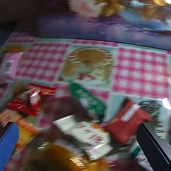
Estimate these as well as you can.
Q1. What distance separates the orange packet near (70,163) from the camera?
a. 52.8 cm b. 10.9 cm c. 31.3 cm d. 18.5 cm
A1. d

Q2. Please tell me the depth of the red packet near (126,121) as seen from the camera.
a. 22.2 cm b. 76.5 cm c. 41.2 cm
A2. a

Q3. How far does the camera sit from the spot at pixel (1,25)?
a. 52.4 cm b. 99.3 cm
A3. a

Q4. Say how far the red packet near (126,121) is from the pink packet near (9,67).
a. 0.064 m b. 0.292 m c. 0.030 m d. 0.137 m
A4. b

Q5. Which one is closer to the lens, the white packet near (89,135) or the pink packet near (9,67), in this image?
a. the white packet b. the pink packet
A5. a

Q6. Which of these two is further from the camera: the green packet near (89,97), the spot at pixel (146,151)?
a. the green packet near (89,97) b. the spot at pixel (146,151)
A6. a

